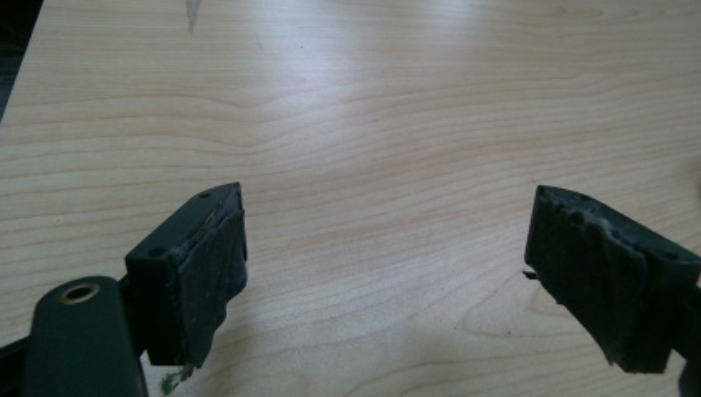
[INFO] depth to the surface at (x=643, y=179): 7.2 in
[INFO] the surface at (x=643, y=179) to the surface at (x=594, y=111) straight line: 2.1 in
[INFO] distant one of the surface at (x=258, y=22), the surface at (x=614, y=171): The surface at (x=258, y=22)
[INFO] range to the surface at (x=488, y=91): 8.1 in
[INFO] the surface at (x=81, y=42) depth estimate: 6.7 in
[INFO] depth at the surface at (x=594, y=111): 8.4 in
